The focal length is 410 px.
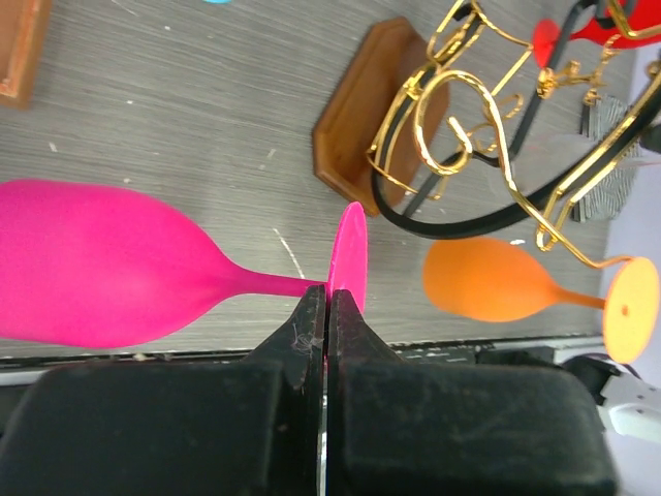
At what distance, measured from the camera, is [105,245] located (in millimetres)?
162

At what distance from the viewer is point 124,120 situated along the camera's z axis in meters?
0.34

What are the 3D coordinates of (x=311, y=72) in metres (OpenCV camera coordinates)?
(-0.020, -0.184, 0.419)

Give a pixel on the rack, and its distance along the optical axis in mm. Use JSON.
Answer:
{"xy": [367, 124], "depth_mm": 452}

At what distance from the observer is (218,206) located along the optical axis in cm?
38.4

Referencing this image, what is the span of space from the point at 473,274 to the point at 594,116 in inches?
20.54

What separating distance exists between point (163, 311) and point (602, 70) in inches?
32.79

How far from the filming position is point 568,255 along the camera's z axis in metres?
0.70

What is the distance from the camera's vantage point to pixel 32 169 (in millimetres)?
308

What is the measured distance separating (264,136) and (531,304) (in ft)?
0.94

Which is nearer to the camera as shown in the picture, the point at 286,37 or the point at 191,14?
the point at 191,14

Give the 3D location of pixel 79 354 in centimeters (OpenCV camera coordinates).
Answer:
(-21.2, 8.8, 33.7)

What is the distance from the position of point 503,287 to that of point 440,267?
57mm

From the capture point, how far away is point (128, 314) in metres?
0.16

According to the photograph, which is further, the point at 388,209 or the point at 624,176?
the point at 624,176

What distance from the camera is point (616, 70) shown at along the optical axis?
2.365ft

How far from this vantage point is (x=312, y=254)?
0.44m

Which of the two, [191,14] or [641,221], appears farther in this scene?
[641,221]

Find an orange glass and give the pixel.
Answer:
[485, 279]
